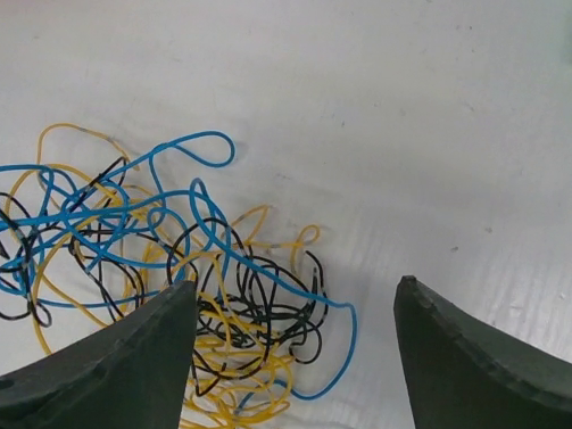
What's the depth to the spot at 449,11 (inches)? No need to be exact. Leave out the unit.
9
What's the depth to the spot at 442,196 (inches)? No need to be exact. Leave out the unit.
9
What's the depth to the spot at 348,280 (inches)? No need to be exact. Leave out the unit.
9
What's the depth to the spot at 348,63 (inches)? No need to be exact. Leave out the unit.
9
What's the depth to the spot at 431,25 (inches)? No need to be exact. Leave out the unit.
9
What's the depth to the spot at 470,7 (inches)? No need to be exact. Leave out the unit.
9
